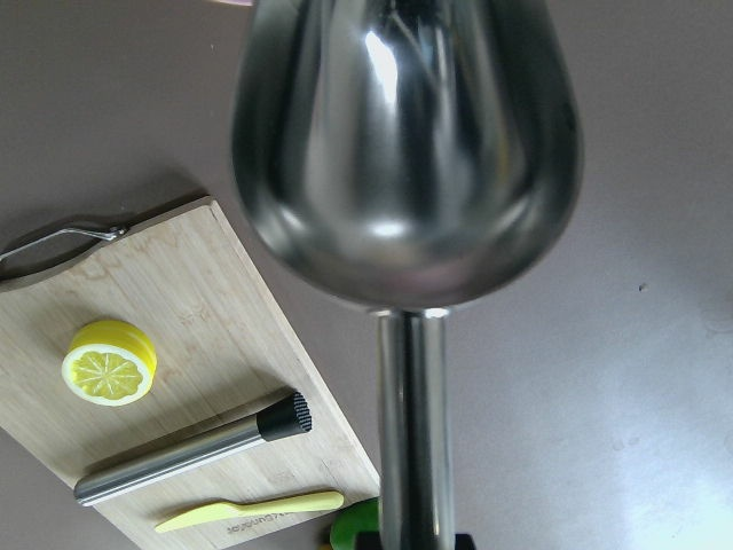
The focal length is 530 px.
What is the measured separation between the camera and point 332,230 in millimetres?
111

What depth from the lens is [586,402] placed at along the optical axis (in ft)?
1.608

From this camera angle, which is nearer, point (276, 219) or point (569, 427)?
point (276, 219)

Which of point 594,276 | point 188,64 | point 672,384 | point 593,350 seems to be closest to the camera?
point 188,64

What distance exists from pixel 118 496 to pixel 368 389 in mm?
236

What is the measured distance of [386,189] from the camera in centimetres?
10.6

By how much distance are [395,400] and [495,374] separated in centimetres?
37.4

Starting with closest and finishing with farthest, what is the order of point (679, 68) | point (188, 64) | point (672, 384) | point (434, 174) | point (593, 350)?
point (434, 174), point (188, 64), point (679, 68), point (593, 350), point (672, 384)

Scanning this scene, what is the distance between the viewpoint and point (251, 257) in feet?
1.228

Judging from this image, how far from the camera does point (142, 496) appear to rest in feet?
1.512

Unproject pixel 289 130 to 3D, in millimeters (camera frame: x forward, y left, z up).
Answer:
(113, 17, 31)

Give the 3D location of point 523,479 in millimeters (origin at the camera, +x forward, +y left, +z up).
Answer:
(537, -158, -209)

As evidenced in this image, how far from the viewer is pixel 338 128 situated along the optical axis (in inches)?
4.22

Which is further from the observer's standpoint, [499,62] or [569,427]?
[569,427]

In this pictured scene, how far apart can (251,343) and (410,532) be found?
0.306m

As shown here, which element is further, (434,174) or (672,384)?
(672,384)

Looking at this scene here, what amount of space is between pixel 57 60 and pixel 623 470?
60.2 centimetres

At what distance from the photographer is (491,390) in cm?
46.8

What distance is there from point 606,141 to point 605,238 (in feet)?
0.254

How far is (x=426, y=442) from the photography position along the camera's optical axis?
0.103 meters

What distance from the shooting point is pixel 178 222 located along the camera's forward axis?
0.338 meters

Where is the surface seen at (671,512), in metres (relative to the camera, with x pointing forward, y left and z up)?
(0.600, -0.345, -0.272)

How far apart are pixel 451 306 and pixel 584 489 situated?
0.541m
